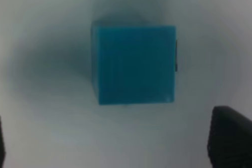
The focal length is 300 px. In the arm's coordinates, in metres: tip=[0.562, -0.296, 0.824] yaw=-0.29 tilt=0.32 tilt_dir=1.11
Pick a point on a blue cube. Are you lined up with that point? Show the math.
Blue cube: pixel (134, 63)
Going straight down, the gripper lands at: (95, 103)
Error right in the image ~ 0.019 m
Error up in the image ~ 0.021 m
Image right, in the arm's axes = (cos(yaw), sin(yaw)) = (cos(-0.29), sin(-0.29)) = (0.958, -0.286)
Image up, in the arm's axes = (-sin(yaw), cos(yaw)) = (0.286, 0.958)
Move = error right * image right + error up * image up = 0.019 * (0.958, -0.286) + 0.021 * (0.286, 0.958) = (0.024, 0.015) m
Target = tip + move = (0.562, -0.296) + (0.024, 0.015) = (0.586, -0.281) m
Length of the move = sqrt(0.024**2 + 0.015**2) = 0.028 m
Lined up (within 0.02 m)? 0.028 >= 0.02, so no
